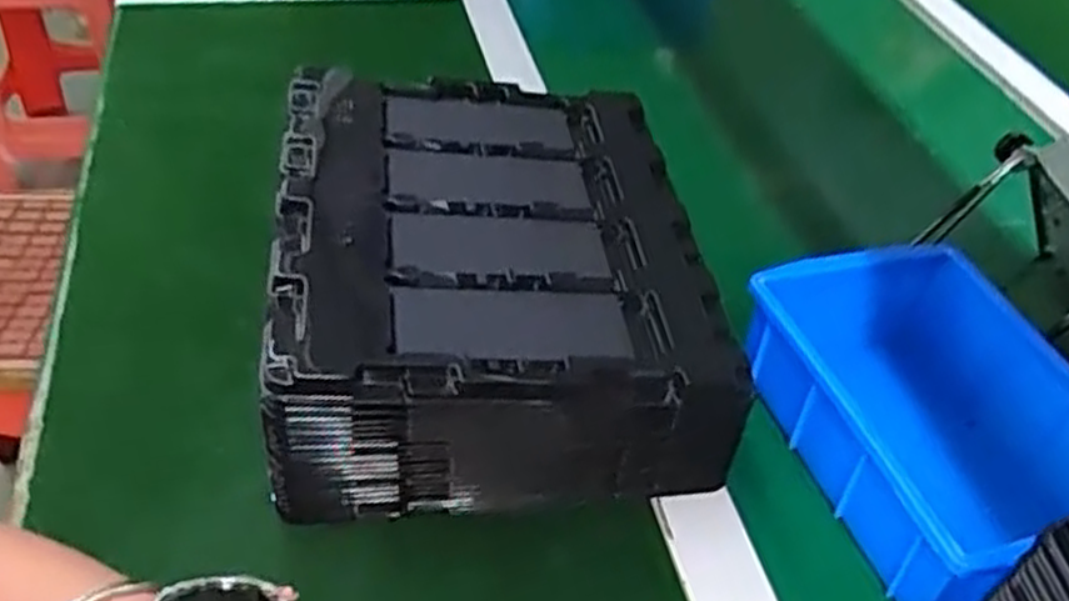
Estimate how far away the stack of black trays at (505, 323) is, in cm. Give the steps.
Opposite edges: (257, 372), (749, 372)
Actual span: about 27.3 cm
Apparent span = 749 - 257 = 492 px
Focal length: about 970 px
Distance from the camera = focal length * actual span / apparent span = 970 * 27.3 / 492 = 53.8 cm
